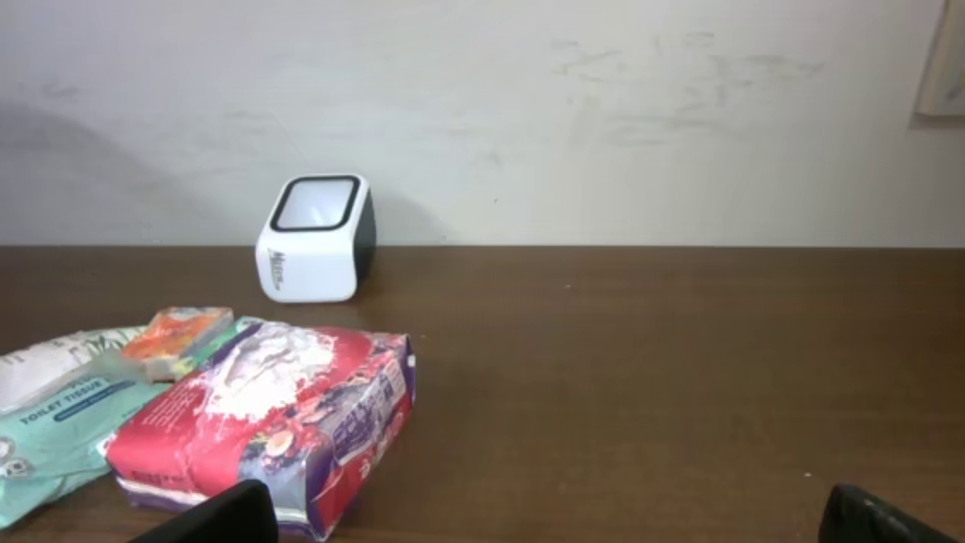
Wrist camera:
Depth-wise, along the approach, the packet at (55, 428) lies in front of the fingers by 18 centimeters.
The side of the gripper that the packet at (55, 428) is on is the left.
